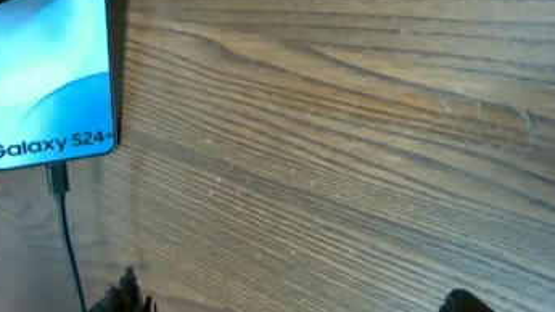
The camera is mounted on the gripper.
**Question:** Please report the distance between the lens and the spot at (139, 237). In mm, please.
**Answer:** About 360 millimetres.

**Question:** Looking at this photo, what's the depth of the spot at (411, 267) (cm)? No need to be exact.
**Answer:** About 24 centimetres.

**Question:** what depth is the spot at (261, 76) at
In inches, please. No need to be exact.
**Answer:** About 11 inches.

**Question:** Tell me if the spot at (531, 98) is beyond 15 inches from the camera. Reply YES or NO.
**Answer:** NO.

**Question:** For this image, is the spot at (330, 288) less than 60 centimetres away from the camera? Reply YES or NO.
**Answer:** YES.

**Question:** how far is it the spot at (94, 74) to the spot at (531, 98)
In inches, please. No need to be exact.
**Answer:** About 10 inches.

